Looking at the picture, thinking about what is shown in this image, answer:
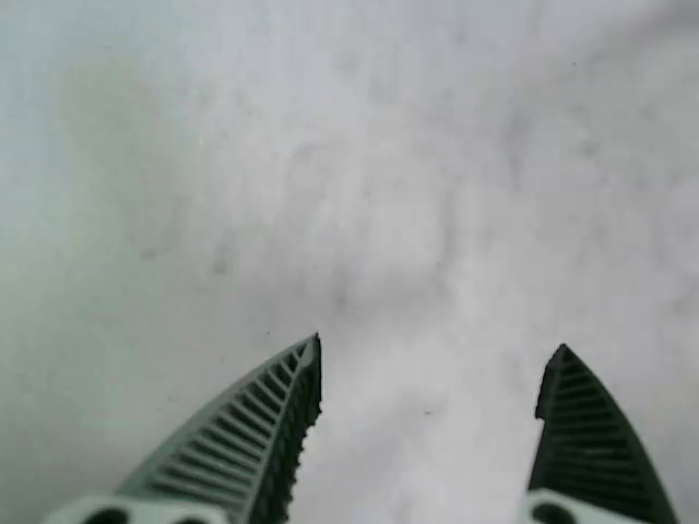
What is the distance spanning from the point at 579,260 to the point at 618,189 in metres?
0.03

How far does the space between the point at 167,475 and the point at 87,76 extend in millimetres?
166

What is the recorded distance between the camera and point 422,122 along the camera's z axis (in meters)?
0.17

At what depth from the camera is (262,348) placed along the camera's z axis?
17.1cm

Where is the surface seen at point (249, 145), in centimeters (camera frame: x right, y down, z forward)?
(-3.6, -4.2, 17.7)

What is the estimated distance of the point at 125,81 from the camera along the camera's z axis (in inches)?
7.35

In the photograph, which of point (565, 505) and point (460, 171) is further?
point (460, 171)

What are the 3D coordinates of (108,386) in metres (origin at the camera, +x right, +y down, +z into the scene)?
(-0.086, 0.044, 0.178)

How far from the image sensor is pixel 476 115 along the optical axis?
16.6 centimetres

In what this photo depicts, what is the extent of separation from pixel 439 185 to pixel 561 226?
41 mm

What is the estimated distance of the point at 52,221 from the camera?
0.19 metres

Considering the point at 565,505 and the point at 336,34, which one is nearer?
the point at 565,505

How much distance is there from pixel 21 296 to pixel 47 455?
0.06 meters

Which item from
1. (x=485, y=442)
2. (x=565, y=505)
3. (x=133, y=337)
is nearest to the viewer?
(x=565, y=505)

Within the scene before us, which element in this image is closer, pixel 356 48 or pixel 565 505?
pixel 565 505

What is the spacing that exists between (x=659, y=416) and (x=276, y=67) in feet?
0.56

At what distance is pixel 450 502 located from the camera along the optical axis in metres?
0.16

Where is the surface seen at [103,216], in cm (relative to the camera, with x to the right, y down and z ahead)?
(-9.1, -1.7, 18.4)

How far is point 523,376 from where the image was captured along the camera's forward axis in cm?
15.7

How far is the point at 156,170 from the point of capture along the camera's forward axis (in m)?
0.18

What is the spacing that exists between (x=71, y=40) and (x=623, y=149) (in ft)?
0.67

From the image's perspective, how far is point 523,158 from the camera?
163 mm

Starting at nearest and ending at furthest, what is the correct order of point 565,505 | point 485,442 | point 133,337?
point 565,505 < point 485,442 < point 133,337
